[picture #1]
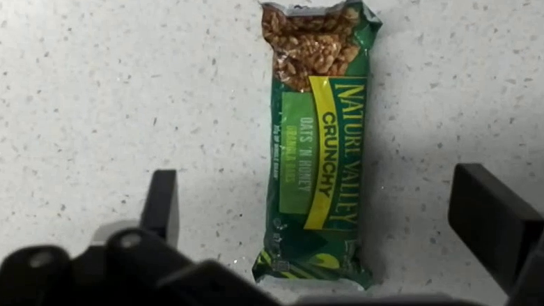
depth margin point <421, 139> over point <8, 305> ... 152 millimetres
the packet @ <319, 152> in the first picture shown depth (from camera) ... 217 millimetres
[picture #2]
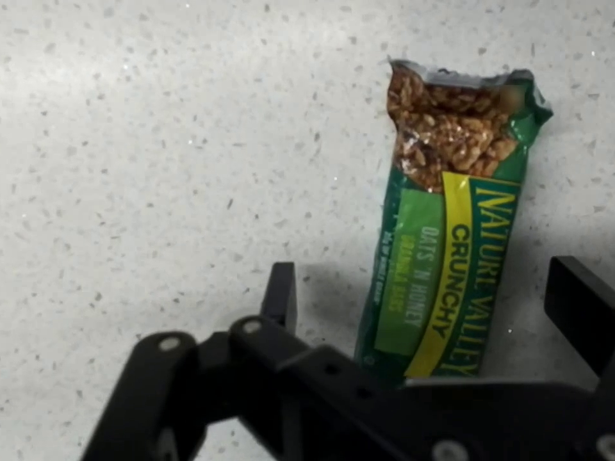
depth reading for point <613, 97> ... 149 millimetres
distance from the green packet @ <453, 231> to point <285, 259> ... 63 millimetres
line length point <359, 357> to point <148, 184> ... 98 millimetres
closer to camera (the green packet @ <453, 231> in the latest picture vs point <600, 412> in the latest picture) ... point <600, 412> in the latest picture
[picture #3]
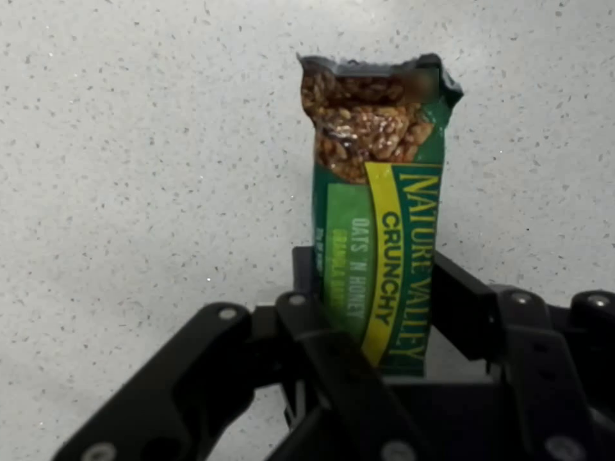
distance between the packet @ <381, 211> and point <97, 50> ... 196 millimetres
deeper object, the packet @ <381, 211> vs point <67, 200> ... point <67, 200>
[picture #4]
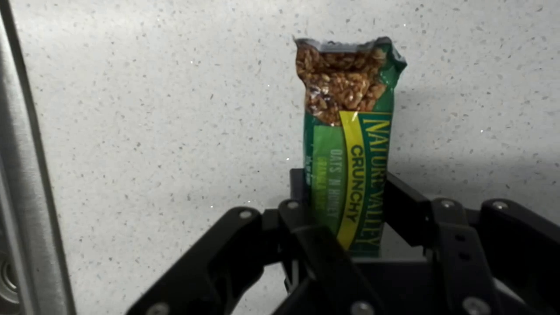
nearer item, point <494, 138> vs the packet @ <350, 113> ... the packet @ <350, 113>
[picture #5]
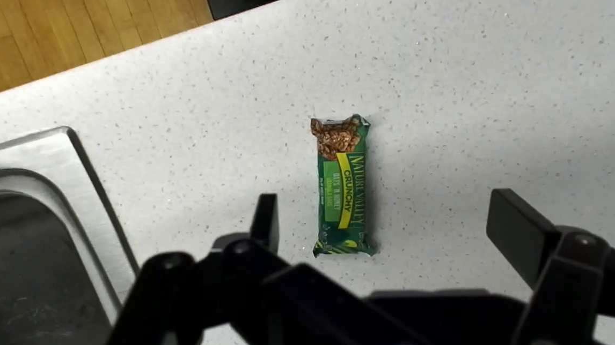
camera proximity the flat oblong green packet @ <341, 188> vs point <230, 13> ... the flat oblong green packet @ <341, 188>
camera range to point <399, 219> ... 358 millimetres
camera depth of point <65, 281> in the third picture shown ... 268 millimetres
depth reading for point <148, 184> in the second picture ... 176 millimetres
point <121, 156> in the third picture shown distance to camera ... 255 millimetres
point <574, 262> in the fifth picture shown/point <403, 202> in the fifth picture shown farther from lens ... point <403, 202> in the fifth picture shown
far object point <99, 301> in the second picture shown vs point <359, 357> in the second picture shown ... point <99, 301> in the second picture shown
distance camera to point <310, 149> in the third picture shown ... 253 millimetres
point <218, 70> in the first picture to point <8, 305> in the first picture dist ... 161 millimetres
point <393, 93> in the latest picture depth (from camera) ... 334 millimetres
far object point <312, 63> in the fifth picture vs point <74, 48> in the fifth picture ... point <74, 48> in the fifth picture
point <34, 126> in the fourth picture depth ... 234 millimetres
